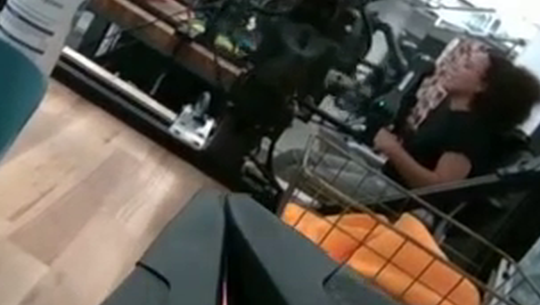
> I need to know if the point at (262, 57) is closer than 1200 millimetres to the camera.
yep
> Report the depth value at the point at (289, 241). Use mm. No need to be exact.
85
> Find the real distance, not the image one, between the point at (0, 243) and the point at (298, 75). Use mm. No need to be exact.
328
> Can you tell how far the point at (259, 182) is from the camera, in mm? No need to be exact.
794
> Let me know the depth of the point at (4, 300). Use mm. No need to be exact.
344
> Quick one: the point at (298, 75) nearer the lens than the point at (0, 243)?
nope
> how far apart the point at (289, 241) and the point at (66, 184)
Use mm. No need to be exact.
475
> Check: the point at (66, 184) nearer than 310 millimetres to camera?
nope
